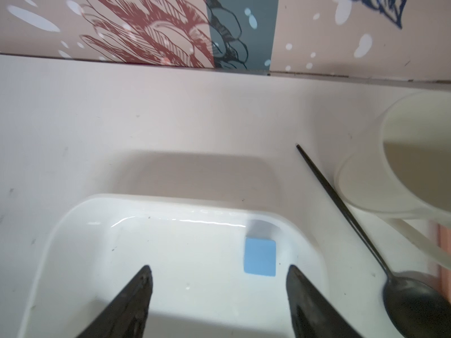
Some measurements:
If motion from the blue block located at (259, 251)'s position to the white cup's position continued one more equal step, would it end up to the right or left of the white cup?
=> right
If the gripper needs to retreat from the white cup, does it go right or left from the camera's viewpoint?
=> left
Which image direction, right or left, takes a centred tool away from the white tray located at (118, 233)?
=> right
Does moving the white tray located at (118, 233) to the image centre require increasing its x-coordinate?
=> yes
Tearing strips off a print of this image starting at its bottom, which of the white cup or the blue block located at (259, 251) is torn away first?
=> the blue block
